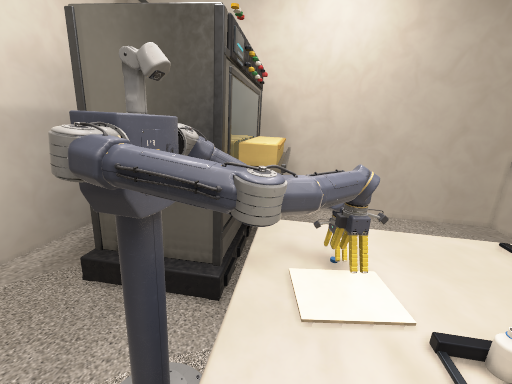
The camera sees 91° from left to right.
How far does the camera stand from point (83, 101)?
6.127 ft

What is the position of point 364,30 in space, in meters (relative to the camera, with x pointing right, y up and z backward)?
(1.494, 2.224, -3.478)

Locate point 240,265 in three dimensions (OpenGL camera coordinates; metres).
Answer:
(-0.153, -0.723, -2.485)

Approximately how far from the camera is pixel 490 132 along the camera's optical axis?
140.05 inches

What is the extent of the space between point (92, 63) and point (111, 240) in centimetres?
138.3

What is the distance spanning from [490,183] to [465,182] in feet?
1.090

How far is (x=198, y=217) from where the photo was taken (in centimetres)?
198.1

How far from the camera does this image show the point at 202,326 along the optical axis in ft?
5.674

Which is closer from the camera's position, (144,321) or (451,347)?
(451,347)

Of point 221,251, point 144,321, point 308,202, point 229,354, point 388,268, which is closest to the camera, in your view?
point 308,202

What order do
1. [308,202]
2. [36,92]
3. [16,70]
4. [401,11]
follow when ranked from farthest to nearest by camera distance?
[401,11], [36,92], [16,70], [308,202]

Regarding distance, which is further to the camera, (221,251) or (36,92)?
(36,92)

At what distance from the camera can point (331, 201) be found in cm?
55.4

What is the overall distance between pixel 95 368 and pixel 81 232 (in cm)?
203.6

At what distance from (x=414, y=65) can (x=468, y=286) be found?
3.538m

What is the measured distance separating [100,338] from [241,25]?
4.040 m

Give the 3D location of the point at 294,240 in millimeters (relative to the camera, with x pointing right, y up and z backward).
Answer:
(202, -254, -1322)

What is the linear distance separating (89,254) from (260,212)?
224.0 cm

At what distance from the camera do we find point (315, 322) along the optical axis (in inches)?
30.66

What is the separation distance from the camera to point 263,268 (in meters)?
1.054

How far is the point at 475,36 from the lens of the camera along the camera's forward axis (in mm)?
3306

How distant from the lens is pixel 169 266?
79.42 inches

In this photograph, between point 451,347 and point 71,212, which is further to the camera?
point 71,212
